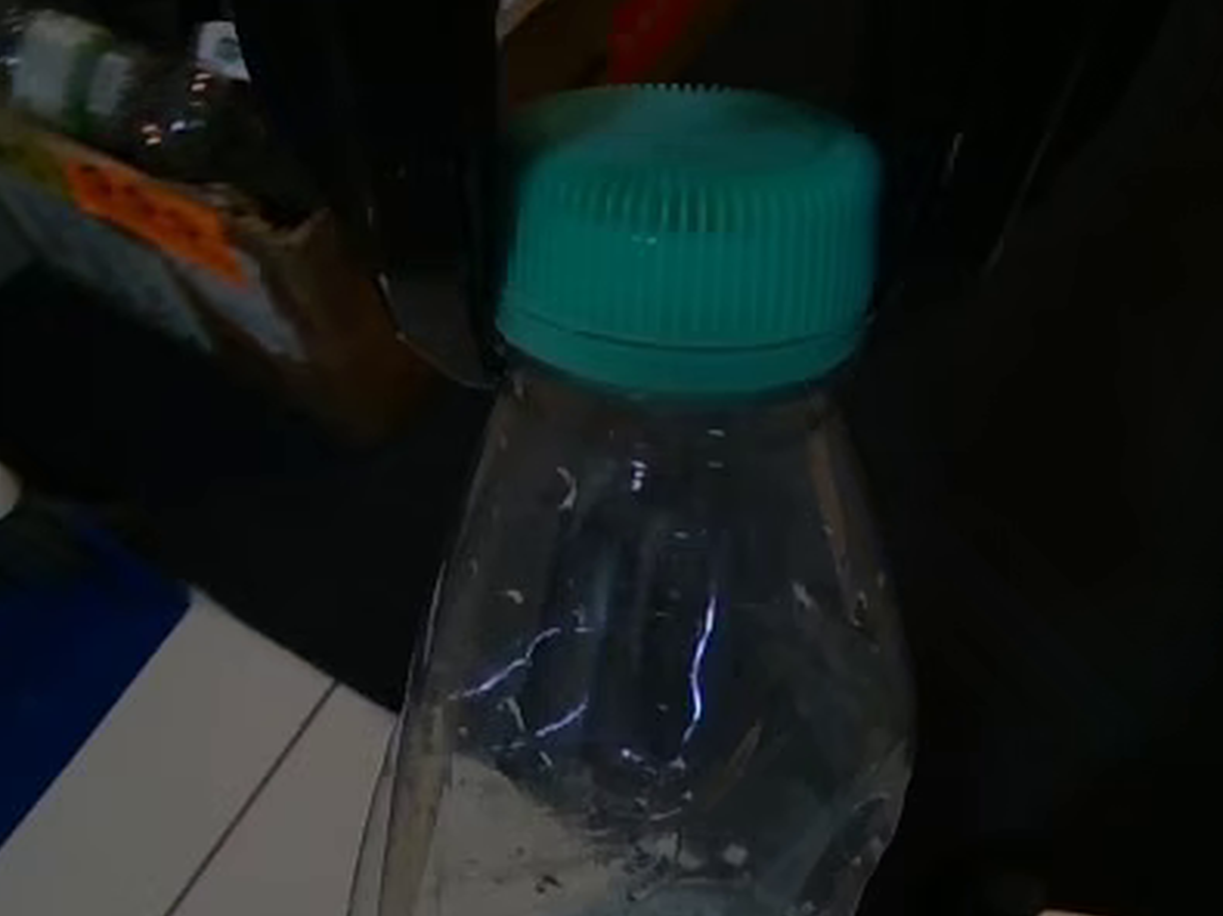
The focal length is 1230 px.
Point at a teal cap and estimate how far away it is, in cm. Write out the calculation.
Pixel: (692, 255)
Edges: (515, 234), (874, 251)
Span in the image = sqrt((874 - 515)^2 + (251 - 234)^2) = 359 px
Physical span: about 2.4 cm
Depth = focal length * physical span / span in the image = 1230 * 2.4 / 359 = 8.2 cm
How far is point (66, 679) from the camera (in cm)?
67.3
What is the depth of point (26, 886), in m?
0.623
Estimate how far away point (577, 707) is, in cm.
11.0
